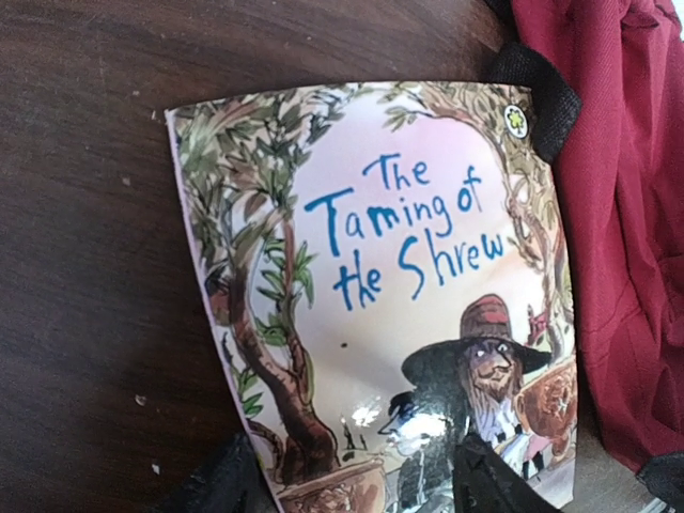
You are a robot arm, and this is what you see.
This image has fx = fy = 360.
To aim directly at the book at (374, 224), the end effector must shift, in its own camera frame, up.
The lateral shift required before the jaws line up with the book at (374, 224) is 0.5 centimeters to the right.
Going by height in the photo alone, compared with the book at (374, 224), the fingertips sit lower.
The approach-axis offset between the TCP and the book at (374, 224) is 3.0 centimeters.
